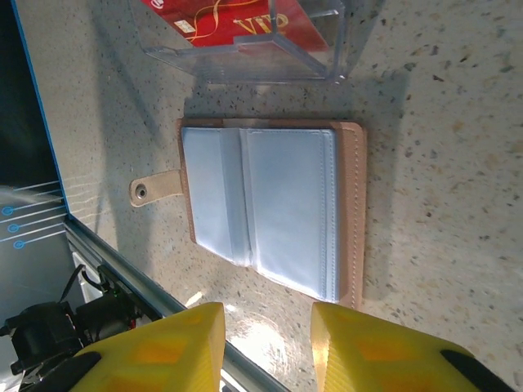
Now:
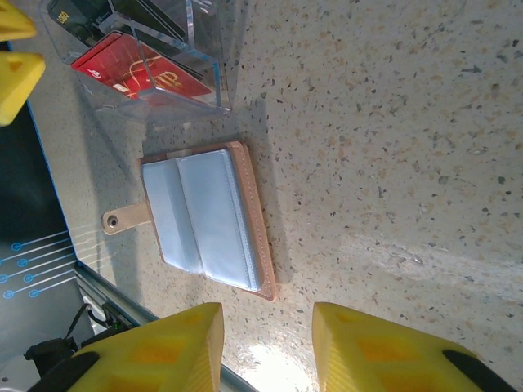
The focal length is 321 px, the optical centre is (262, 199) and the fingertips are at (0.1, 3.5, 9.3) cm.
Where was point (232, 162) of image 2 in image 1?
[336, 147]
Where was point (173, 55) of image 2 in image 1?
out of view
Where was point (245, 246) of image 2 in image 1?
[330, 251]
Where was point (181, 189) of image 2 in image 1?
[240, 166]
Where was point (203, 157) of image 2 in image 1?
[289, 134]
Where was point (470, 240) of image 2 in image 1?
out of view
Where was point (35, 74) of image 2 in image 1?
out of view
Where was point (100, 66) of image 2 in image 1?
out of view
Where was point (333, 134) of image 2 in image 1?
out of view
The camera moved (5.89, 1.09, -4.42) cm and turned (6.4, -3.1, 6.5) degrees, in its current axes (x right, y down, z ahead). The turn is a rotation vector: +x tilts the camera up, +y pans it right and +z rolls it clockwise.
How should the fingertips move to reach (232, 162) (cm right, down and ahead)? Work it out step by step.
Match in image 1: (336, 147)
Lens distortion: small
Without the rotation = (336, 147) rotated by (-6.4, 3.1, -6.5) degrees = (349, 174)
Disparity in x = 349 - 232 = 117 px
Pixels from centre = 349 - 262 = 87 px
Depth = (focal length * move right - pixels from centre * move ahead) / disparity = (321 * 5.89 - 87 * (-4.42)) / 117 = (1890.69 - (-384.54)) / 117 = 2275.23 / 117 = 19.4 cm
Right of the camera = (x - centre x) * depth / focal length = (232 - 262) * 19.4 / 321 = -1.8 cm
Down from the camera = (y - centre y) * depth / focal length = (162 - 199) * 19.4 / 321 = -2.2 cm
Offset = (right, down, depth) - fingertips = (-1.8, -2.2, 19.4) - (0.1, 3.5, 9.3) = (-1.9, -5.7, 10.1) cm
Between the fingers? no
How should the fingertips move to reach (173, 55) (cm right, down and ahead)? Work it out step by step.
Match in image 1: out of view, so can't triangulate
Depth ≈ 17.1 cm
Right of the camera = (x - centre x) * depth / focal length = (173 - 262) * 17.1 / 321 = -4.7 cm
Down from the camera = (y - centre y) * depth / focal length = (55 - 199) * 17.1 / 321 = -7.7 cm
Offset = (right, down, depth) - fingertips = (-4.7, -7.7, 17.1) - (0.1, 3.5, 9.3) = (-4.8, -11.2, 7.8) cm
Between the fingers? no
